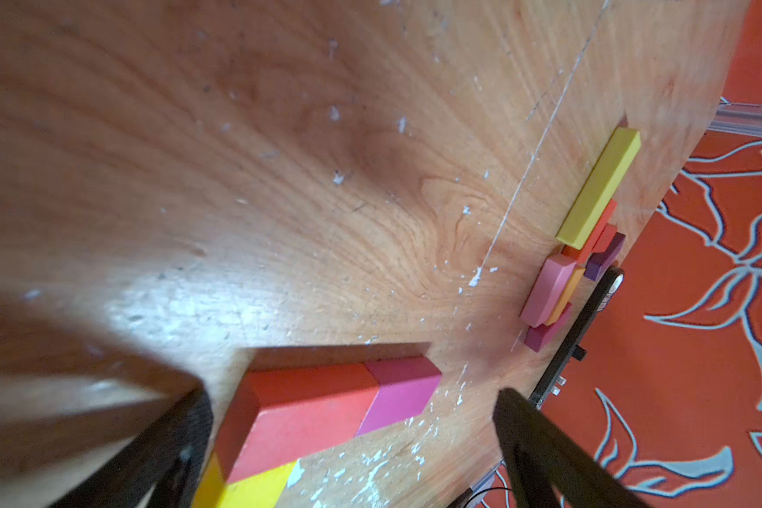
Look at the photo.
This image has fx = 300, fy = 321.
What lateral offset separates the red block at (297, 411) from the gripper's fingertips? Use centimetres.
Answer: 1.7 left
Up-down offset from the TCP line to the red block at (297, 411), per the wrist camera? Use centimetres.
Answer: 1.0 down
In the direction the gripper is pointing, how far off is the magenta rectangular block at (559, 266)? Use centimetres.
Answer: 14.5
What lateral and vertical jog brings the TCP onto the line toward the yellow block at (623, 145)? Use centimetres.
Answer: 20.6 right, 4.4 up
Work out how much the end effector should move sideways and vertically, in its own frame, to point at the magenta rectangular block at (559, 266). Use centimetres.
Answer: 17.4 right, 4.4 down
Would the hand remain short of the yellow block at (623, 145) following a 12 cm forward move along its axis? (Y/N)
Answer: Y
